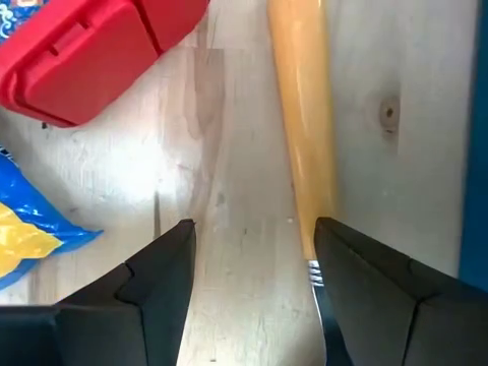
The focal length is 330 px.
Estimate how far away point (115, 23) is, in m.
0.070
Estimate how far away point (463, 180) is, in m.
0.109
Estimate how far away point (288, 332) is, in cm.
11.0
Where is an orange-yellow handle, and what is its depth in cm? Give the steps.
Pixel: (298, 16)
Opposite edges: (285, 130), (332, 126)
Apparent size = sqrt((332 - 285)^2 + (130 - 126)^2) = 47 px
Physical size: about 1.4 cm
Depth = focal length * physical size / apparent size = 330 * 1.4 / 47 = 9.8 cm
